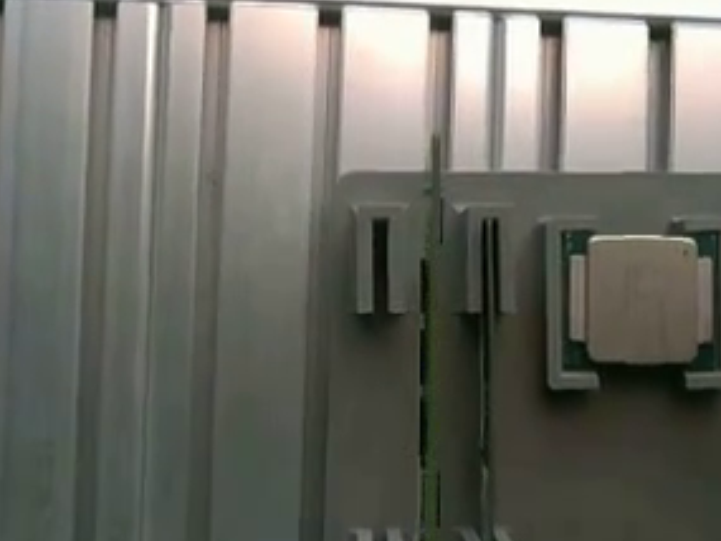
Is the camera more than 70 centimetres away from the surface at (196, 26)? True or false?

false

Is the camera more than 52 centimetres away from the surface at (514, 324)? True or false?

false

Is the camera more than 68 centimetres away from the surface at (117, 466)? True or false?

false

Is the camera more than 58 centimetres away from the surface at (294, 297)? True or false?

false

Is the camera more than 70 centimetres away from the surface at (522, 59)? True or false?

false

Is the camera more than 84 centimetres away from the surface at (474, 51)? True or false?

false

